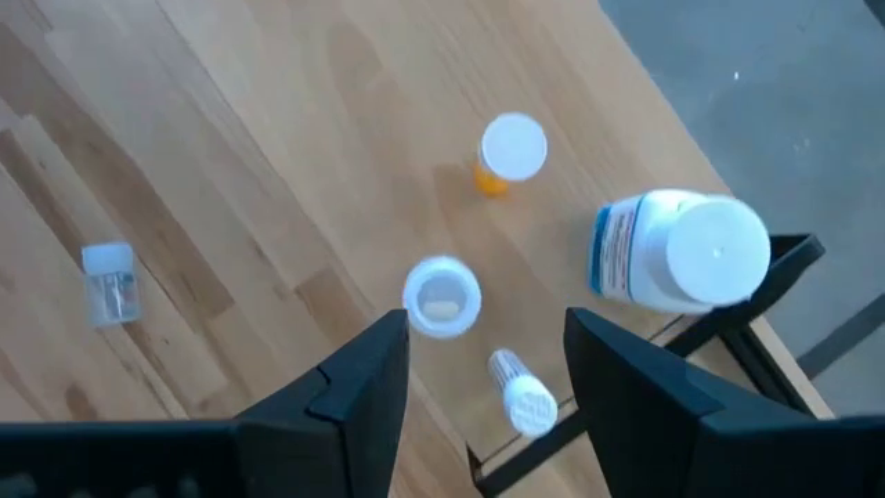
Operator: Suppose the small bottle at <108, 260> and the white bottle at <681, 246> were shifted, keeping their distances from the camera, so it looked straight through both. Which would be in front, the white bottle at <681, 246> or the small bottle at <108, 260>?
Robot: the white bottle
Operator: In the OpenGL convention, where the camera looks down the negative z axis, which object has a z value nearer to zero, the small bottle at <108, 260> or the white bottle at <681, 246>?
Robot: the white bottle
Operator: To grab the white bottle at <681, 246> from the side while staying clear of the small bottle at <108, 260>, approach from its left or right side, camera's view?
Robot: right
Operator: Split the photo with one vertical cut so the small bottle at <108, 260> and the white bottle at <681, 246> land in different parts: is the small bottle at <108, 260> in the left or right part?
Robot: left
